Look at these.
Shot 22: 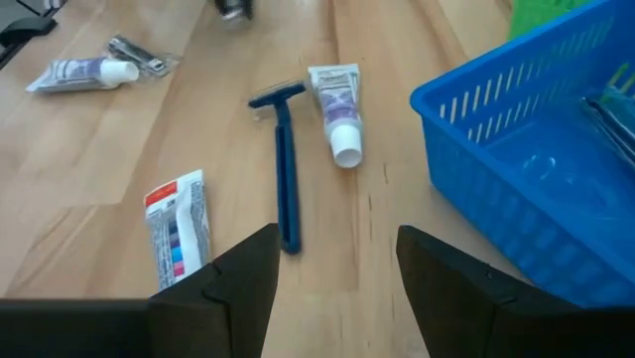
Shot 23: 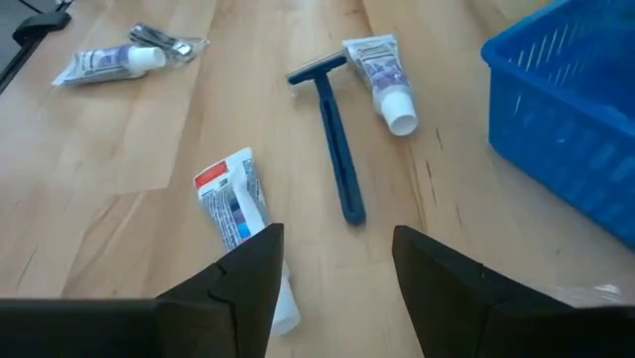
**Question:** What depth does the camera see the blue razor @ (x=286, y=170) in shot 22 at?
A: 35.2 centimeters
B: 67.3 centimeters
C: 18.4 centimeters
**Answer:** C

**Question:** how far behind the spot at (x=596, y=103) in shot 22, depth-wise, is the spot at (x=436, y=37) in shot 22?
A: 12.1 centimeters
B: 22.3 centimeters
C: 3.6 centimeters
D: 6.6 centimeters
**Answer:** D

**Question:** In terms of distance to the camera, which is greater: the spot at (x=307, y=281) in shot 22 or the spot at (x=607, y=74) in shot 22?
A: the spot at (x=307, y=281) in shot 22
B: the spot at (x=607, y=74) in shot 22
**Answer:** B

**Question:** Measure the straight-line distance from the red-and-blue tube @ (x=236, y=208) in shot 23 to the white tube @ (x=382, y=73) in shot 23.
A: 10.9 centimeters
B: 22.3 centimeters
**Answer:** A

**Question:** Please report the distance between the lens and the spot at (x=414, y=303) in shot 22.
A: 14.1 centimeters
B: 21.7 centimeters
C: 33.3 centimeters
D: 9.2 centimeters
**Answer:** D

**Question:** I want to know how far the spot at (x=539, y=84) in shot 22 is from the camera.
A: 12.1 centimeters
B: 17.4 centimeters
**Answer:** B

